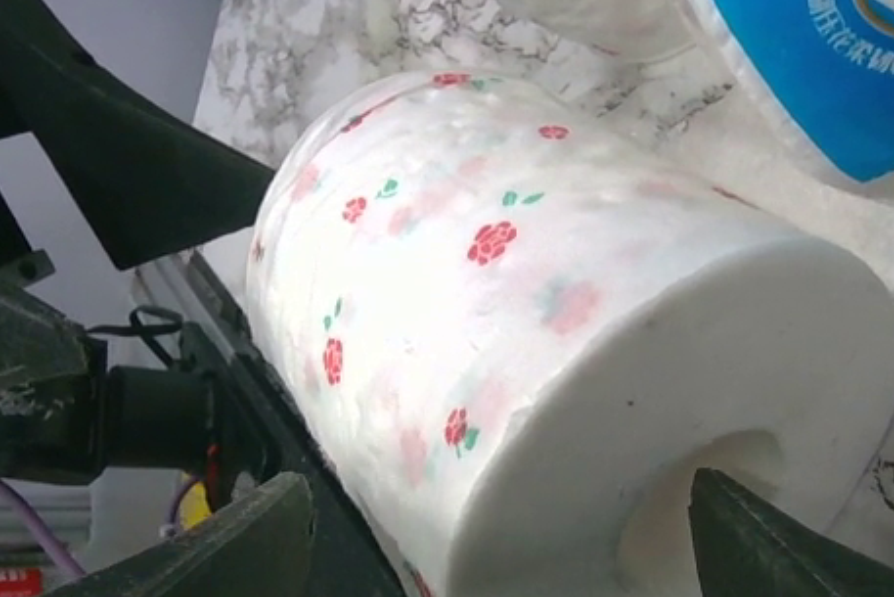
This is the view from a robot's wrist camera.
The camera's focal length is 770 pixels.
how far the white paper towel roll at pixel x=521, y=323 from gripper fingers 46mm
